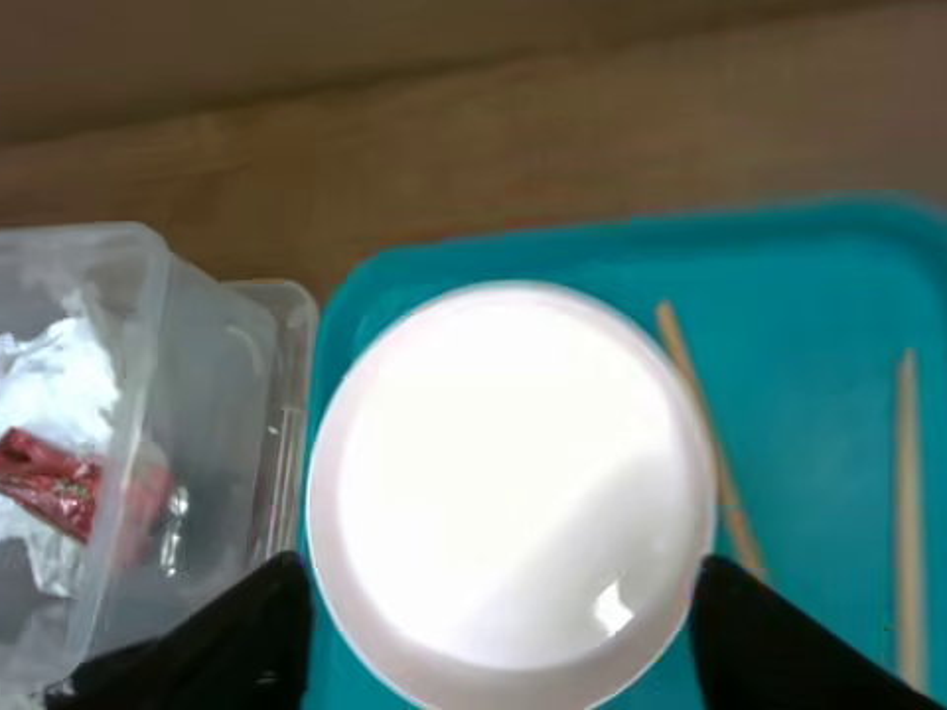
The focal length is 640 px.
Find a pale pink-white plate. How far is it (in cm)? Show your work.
Pixel: (506, 492)
Endpoints: (308, 495), (715, 495)
Size in pixels = 715 - 308 = 407 px
True size ≈ 18.5 cm
Depth = focal length * true size / size in pixels = 640 * 18.5 / 407 = 29.1 cm
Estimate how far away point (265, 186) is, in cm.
39.5
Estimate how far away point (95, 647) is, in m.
0.24
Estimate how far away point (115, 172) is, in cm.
44.5
